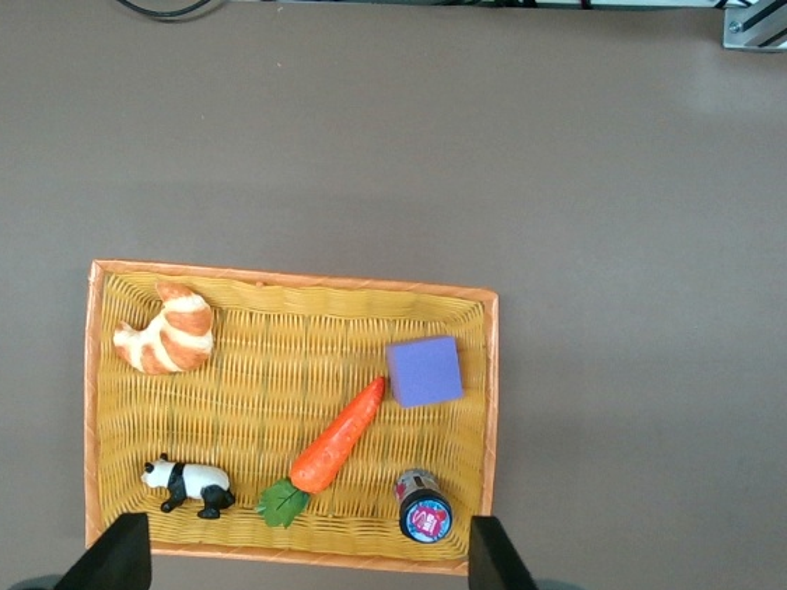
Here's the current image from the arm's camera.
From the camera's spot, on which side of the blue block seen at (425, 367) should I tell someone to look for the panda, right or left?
Left.
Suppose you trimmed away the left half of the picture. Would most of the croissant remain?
No.
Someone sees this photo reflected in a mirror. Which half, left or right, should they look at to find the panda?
Right.
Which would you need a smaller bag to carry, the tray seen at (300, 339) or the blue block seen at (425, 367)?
The blue block.
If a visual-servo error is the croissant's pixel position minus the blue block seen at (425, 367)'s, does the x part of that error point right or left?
Left.
